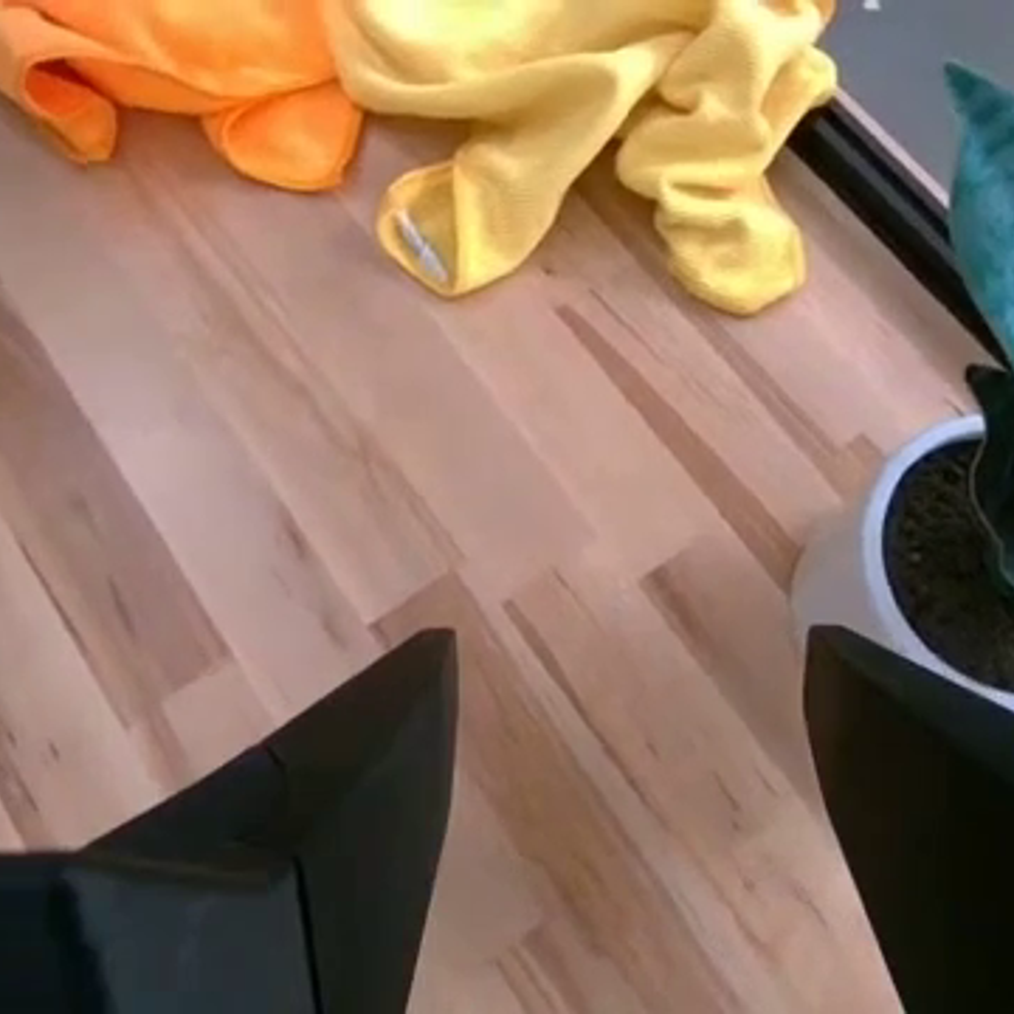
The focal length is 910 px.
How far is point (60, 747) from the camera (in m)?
0.32
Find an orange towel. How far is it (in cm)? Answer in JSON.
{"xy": [221, 60], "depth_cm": 39.6}
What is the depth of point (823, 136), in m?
0.41
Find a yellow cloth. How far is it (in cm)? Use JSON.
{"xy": [691, 74], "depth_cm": 36.7}
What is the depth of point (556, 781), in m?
0.32
